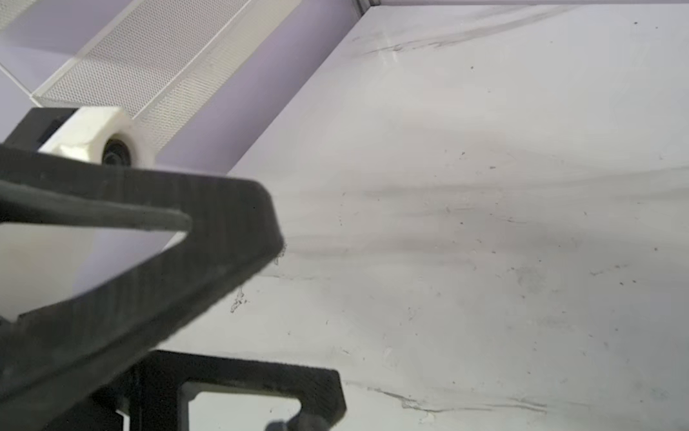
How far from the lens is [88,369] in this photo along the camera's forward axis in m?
0.06

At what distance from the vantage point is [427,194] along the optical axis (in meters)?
0.44

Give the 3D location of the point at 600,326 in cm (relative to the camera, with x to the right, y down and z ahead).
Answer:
(16.9, 6.9, 31.9)

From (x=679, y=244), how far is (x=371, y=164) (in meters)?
0.27

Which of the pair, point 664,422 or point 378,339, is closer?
point 664,422

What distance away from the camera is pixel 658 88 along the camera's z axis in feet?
1.33

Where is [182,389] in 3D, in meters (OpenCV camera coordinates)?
(-0.061, 0.061, 0.160)

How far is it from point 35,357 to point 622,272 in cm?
36.4

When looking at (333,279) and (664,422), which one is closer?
(664,422)

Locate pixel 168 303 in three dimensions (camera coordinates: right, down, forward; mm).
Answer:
(-28, 13, 65)

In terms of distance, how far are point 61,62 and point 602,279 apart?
0.55m

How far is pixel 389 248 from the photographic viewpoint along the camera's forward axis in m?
0.42

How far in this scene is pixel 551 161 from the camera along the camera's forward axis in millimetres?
407

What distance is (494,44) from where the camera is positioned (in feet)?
1.73

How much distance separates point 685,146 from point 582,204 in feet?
0.27

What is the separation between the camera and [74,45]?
17.68 inches

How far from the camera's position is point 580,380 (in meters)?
0.31

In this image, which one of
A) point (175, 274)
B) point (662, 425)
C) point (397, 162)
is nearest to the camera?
point (175, 274)

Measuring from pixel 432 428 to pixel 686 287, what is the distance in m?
0.19

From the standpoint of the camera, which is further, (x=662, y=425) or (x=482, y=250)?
(x=482, y=250)

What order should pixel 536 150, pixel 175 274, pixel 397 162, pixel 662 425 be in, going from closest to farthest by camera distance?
1. pixel 175 274
2. pixel 662 425
3. pixel 536 150
4. pixel 397 162

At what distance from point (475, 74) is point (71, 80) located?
1.494 feet

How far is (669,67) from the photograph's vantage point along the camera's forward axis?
1.360 ft
